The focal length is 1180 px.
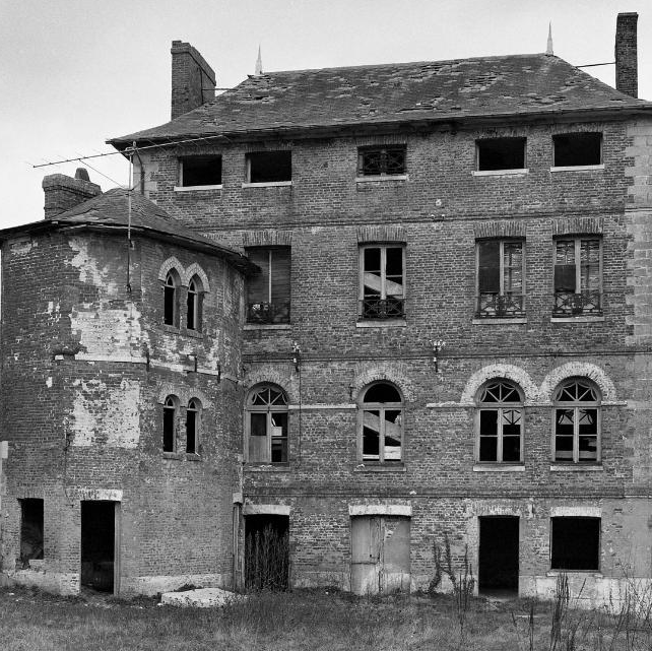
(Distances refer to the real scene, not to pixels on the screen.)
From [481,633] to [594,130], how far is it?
11.3 meters

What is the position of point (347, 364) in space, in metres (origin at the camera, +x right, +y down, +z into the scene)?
(0.48, 0.85, 26.01)

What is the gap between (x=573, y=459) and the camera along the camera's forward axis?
82.2 ft

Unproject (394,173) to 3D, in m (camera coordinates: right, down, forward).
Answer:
(1.54, -3.42, 26.46)

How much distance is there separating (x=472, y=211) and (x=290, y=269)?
14.0ft

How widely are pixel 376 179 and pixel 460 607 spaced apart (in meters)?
9.69

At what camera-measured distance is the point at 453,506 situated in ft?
82.7

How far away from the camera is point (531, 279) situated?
25.4 meters

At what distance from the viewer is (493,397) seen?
83.8 feet

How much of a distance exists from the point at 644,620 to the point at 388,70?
14.6 m

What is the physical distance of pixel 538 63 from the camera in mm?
28412

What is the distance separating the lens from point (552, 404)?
82.3 feet

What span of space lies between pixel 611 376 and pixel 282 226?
26.0 feet

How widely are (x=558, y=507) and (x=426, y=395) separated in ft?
12.0

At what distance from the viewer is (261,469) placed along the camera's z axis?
86.4ft

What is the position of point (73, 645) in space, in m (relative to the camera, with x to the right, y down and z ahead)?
(-3.93, 4.98, 18.42)

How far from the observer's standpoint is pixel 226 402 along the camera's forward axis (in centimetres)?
2577

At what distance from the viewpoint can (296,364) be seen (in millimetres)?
26231
